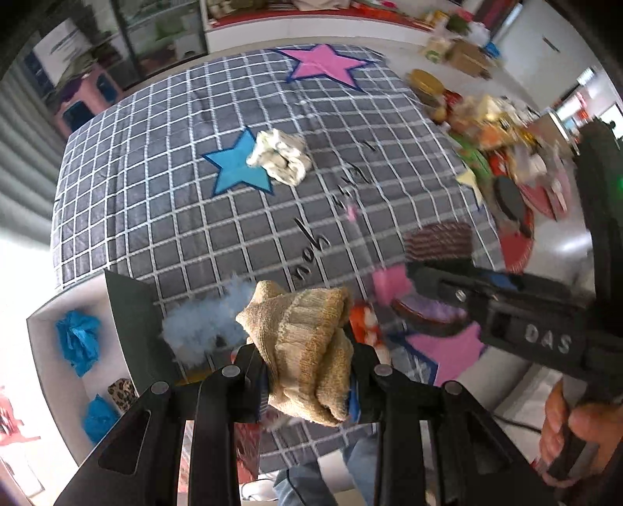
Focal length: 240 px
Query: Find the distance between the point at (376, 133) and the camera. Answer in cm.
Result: 35.8 centimeters or so.
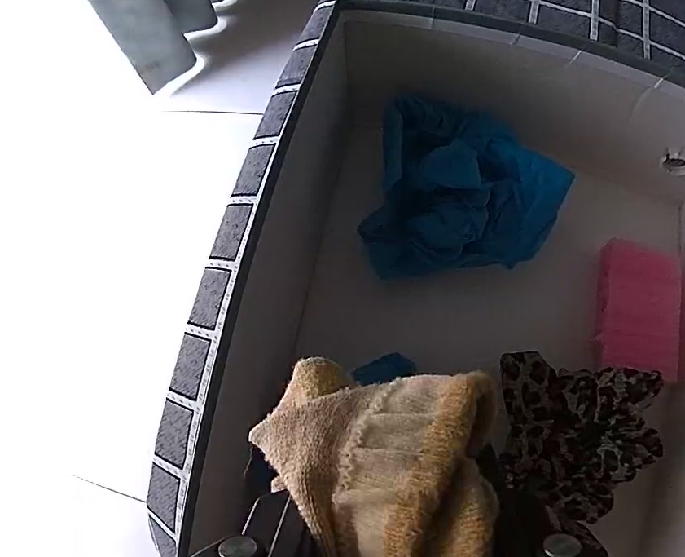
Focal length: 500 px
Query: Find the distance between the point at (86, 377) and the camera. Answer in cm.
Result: 85.3 centimeters or so.
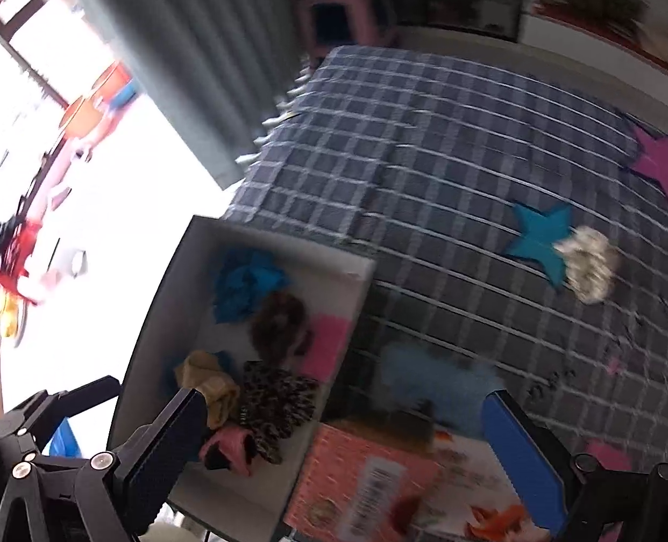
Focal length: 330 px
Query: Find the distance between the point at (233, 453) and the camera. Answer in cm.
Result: 27.7 centimeters or so.
